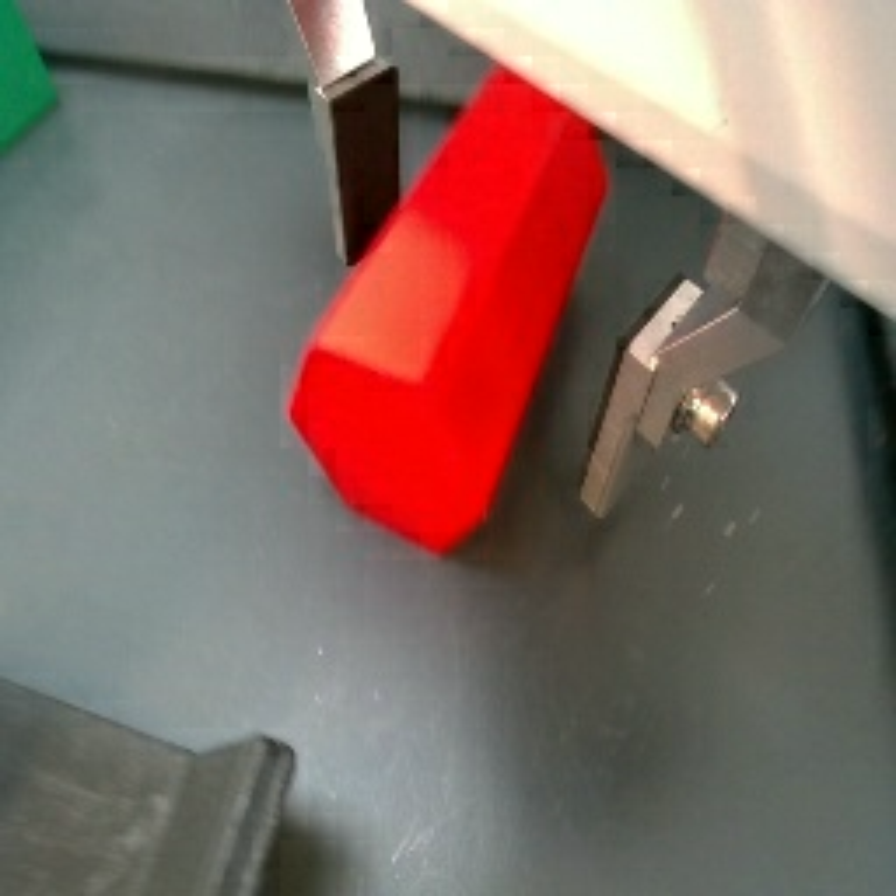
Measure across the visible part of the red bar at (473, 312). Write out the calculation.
True size ≈ 4.6 cm
Endpoints: (359, 270), (546, 339)
Size in pixels = √((546 - 359)² + (339 - 270)²) = 199 px
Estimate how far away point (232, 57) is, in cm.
25.2
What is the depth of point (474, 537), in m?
0.139
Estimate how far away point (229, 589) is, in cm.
13.5
